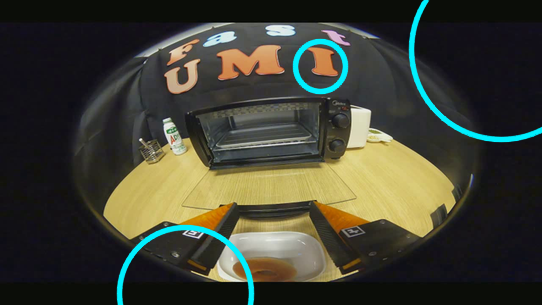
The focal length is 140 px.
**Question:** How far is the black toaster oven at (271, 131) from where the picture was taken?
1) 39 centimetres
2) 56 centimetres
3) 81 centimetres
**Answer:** 1

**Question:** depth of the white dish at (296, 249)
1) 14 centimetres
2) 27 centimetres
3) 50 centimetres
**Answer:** 1

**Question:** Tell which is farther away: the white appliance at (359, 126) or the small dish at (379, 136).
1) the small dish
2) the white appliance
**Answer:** 1

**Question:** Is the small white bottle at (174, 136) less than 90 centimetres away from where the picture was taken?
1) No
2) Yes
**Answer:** 2

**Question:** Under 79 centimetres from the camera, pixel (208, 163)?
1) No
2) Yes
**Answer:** 2

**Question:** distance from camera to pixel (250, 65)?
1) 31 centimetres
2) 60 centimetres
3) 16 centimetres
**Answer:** 2

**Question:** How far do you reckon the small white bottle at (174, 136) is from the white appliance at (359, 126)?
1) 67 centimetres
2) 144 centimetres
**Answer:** 1

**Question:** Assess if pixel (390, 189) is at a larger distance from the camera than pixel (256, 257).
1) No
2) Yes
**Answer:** 2

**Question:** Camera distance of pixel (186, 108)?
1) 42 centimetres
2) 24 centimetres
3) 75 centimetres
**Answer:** 3

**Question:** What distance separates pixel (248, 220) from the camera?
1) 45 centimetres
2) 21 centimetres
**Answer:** 2

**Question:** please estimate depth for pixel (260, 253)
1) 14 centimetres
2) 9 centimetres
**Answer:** 1

